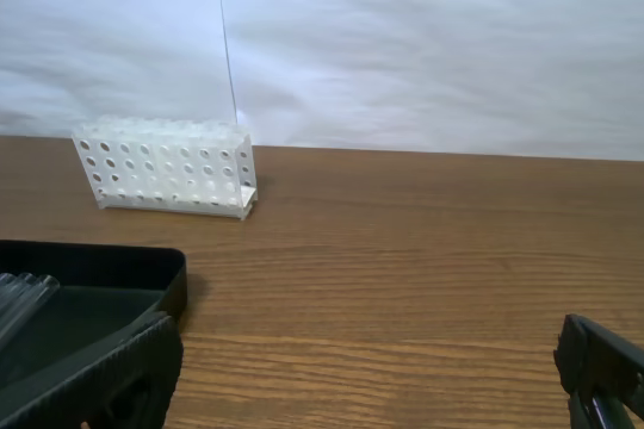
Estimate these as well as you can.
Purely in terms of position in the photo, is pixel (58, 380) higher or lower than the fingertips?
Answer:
lower
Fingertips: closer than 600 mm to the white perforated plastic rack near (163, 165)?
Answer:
yes
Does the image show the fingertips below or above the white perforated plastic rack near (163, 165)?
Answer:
below
